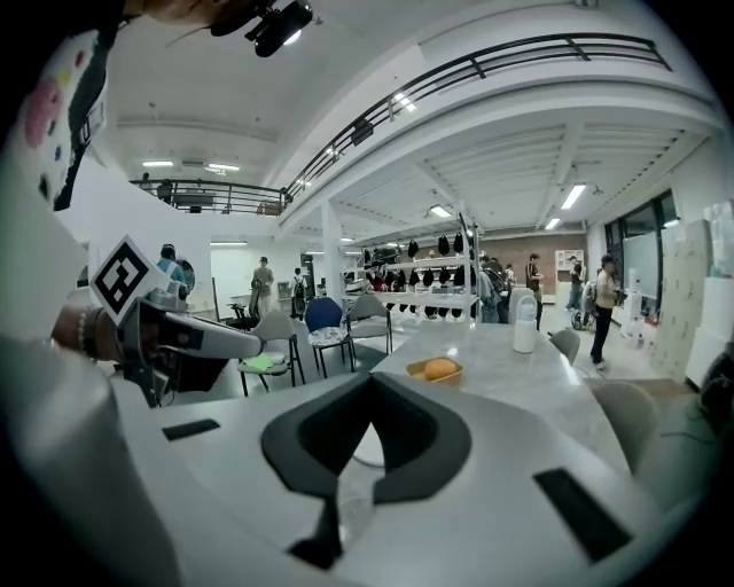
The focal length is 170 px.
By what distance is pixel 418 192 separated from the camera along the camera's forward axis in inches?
117.11

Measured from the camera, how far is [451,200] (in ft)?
9.435

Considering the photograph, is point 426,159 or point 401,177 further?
point 401,177

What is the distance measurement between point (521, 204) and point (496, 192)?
106.4 centimetres

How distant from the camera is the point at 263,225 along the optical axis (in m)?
4.152

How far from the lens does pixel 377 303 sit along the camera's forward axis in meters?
2.089

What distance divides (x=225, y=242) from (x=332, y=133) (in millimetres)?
3869

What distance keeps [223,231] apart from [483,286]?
5.577 m

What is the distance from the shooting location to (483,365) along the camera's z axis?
51.4 cm

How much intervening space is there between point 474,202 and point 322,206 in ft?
10.466

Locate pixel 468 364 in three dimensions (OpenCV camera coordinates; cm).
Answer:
(33.7, 26.4, 53.8)

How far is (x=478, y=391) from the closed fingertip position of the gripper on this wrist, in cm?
46.4

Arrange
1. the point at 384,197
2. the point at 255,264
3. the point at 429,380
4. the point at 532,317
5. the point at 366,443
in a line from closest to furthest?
1. the point at 366,443
2. the point at 429,380
3. the point at 532,317
4. the point at 384,197
5. the point at 255,264

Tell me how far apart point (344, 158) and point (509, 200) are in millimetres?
3458

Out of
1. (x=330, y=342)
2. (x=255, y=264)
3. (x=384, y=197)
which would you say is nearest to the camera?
(x=330, y=342)

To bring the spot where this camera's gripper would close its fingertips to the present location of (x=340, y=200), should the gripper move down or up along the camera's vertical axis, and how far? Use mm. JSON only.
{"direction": "up", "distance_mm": 1546}

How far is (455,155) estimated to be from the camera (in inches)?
73.45

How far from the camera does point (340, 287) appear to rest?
2745 mm

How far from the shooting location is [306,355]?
2.238 metres

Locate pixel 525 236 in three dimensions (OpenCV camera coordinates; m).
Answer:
(4.440, -1.525, 3.944)

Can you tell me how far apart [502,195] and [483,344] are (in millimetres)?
3717

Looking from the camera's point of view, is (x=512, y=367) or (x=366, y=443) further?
(x=512, y=367)

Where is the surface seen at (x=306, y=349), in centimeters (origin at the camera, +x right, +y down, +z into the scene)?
(-100.3, 91.1, 245.5)

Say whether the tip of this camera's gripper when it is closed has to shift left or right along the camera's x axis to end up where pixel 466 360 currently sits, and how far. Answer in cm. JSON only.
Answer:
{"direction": "right", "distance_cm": 34.8}

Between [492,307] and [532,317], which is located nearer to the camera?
[532,317]

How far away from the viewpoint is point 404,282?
2.599m

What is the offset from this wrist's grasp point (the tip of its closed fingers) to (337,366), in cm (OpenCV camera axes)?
(-40.9, 86.2, 182.1)
